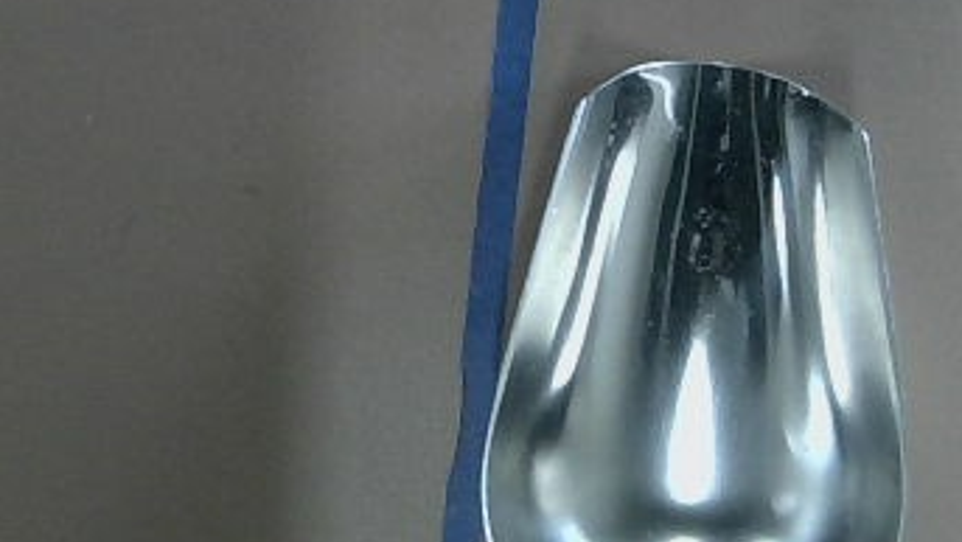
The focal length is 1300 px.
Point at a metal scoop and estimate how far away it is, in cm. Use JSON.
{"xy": [699, 397], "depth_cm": 31.5}
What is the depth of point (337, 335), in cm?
33.4
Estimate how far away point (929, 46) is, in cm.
33.1
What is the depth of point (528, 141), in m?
0.331
